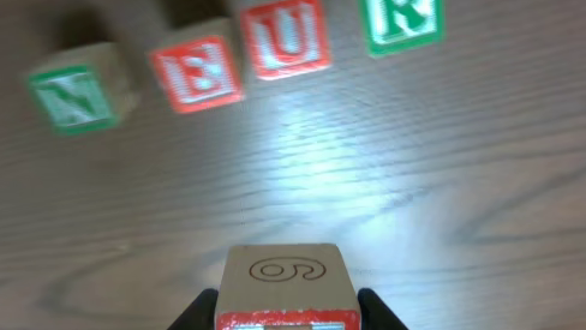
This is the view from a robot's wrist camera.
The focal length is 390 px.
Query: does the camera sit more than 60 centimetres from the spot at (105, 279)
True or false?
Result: False
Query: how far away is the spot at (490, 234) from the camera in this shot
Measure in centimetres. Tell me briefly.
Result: Maybe 25.4 centimetres.
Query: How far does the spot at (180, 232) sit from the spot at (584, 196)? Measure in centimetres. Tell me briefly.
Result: Just about 25.0 centimetres.
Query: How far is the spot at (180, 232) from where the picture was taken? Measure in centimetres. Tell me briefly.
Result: Somewhere near 24.9 centimetres.
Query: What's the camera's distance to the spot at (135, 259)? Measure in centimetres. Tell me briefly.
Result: The spot at (135, 259) sits about 26.3 centimetres away.
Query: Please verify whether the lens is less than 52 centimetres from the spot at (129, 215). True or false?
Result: True
